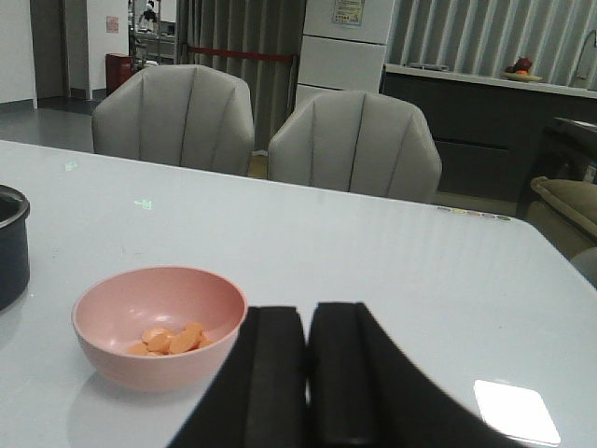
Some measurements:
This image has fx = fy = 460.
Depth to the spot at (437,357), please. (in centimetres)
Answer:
44.6cm.
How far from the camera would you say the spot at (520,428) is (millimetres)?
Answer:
371mm.
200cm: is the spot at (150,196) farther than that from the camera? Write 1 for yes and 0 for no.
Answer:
0
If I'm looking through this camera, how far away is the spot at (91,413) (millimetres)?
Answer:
335mm.
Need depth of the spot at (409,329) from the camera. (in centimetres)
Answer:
48.7cm.
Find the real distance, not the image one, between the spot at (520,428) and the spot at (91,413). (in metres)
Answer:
0.330m.
